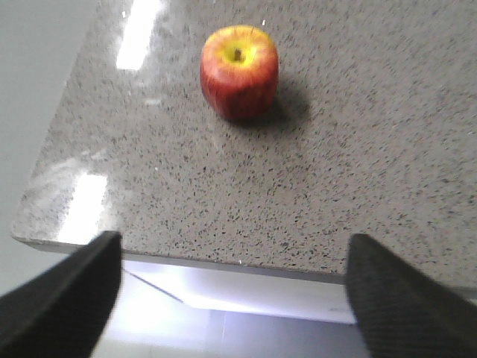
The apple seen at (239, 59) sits 29 cm from the camera.
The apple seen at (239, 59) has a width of 6 cm.
